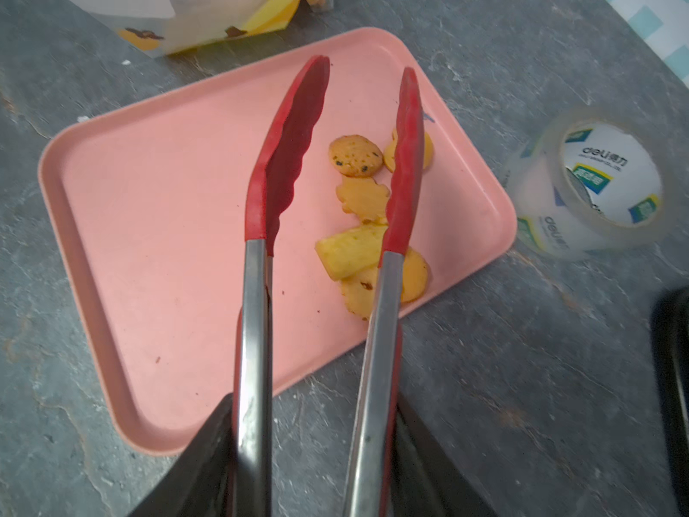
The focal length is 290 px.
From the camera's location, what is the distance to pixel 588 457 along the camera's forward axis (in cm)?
22.1

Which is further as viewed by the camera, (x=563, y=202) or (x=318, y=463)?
(x=563, y=202)

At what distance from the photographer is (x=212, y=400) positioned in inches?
6.89

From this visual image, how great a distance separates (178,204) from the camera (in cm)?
20.0

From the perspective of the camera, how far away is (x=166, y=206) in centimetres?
19.8

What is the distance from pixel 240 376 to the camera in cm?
7.1

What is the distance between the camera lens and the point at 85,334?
0.17 metres

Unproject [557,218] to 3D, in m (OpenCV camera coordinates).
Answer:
(0.150, -0.027, 0.223)

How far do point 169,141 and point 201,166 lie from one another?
0.03 metres

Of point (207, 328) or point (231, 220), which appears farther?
point (231, 220)

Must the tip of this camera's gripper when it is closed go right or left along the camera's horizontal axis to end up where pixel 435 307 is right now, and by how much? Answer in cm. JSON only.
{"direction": "right", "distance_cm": 7.6}

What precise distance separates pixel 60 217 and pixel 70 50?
148mm

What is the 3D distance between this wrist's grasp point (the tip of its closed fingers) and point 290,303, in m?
0.11

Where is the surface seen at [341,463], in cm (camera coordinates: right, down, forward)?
(-0.3, 12.0, 18.5)

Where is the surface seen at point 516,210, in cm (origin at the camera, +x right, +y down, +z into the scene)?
(13.7, -3.7, 25.0)

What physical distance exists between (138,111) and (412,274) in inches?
9.25

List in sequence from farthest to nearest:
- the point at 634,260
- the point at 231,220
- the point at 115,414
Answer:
1. the point at 634,260
2. the point at 231,220
3. the point at 115,414

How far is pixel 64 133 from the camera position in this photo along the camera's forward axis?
0.18 meters

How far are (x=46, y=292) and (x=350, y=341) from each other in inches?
8.00

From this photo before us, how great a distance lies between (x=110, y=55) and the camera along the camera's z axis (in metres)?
0.22

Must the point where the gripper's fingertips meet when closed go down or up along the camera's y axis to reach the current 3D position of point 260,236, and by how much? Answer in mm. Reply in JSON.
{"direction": "up", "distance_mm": 54}

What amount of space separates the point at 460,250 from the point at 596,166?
0.14 m

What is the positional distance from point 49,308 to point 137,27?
185mm

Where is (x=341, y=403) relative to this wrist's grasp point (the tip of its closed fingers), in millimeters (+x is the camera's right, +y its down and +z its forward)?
(7, 41, 98)

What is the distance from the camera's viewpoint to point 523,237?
0.25 m

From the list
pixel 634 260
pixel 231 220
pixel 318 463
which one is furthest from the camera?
pixel 634 260

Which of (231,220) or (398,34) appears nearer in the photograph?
(231,220)
